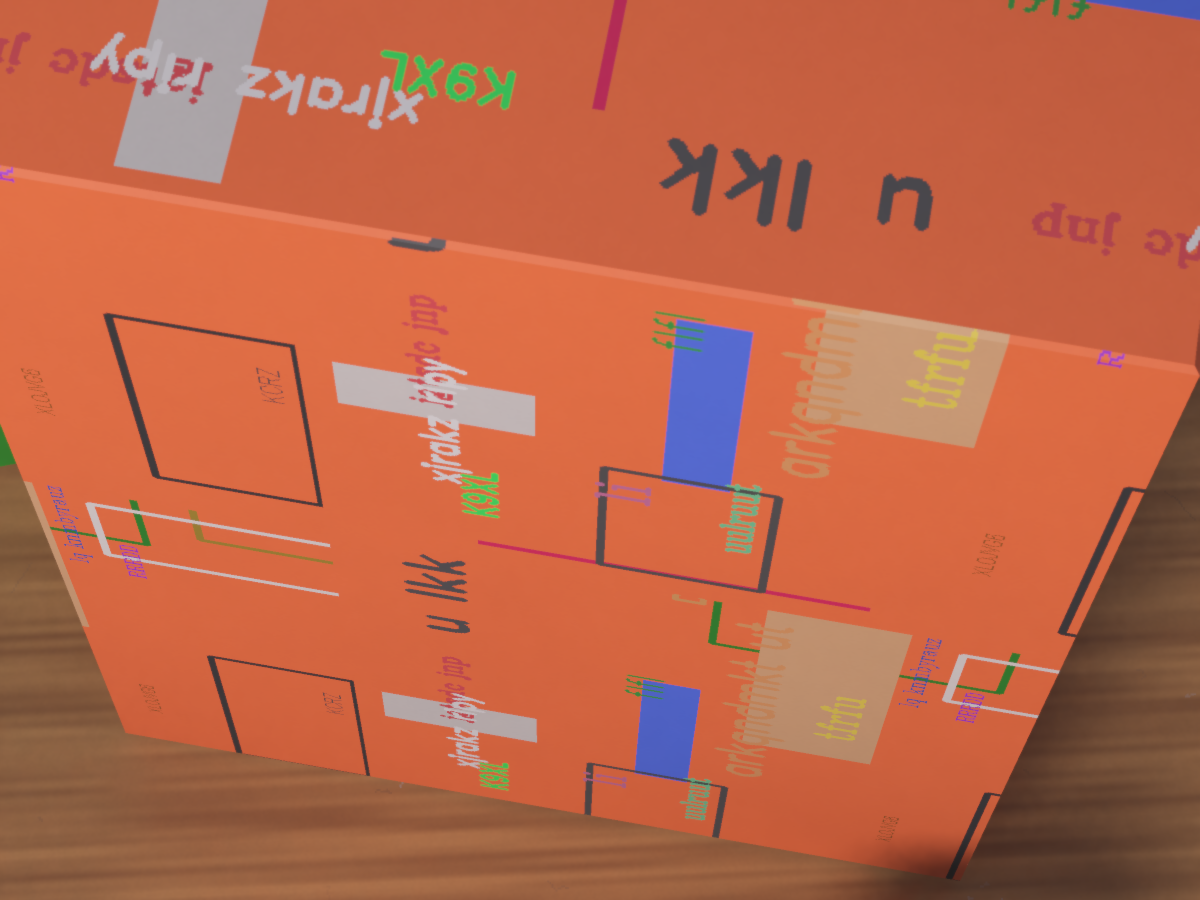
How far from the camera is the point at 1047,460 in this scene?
0.382 metres

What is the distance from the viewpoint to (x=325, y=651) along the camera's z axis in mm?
501

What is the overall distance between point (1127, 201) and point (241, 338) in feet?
0.373

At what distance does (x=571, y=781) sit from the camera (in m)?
0.542

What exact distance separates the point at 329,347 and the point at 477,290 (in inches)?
1.22

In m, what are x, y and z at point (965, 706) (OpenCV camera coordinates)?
(0.056, 0.040, 0.470)

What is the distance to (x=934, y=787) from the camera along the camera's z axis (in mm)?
509

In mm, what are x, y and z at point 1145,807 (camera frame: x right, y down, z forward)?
(101, 66, 563)

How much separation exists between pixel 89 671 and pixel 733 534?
18.8cm

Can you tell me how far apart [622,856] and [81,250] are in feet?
0.713

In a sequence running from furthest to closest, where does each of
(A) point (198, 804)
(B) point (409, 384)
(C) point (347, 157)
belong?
(A) point (198, 804), (B) point (409, 384), (C) point (347, 157)

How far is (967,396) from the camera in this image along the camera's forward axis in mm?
369

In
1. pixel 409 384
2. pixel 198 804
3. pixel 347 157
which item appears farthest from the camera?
pixel 198 804

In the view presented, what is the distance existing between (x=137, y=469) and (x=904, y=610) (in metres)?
0.112

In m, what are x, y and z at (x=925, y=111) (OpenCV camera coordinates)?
(0.039, -0.041, 0.366)

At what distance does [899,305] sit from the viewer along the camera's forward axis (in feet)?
1.166

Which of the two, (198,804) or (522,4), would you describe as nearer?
(522,4)

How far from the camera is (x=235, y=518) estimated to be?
45.2cm

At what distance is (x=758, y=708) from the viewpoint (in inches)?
19.22

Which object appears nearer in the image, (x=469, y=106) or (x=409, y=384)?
(x=469, y=106)

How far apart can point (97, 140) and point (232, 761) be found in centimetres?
22.2

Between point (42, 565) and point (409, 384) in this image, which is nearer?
point (409, 384)

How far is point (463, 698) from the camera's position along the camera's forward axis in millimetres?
510
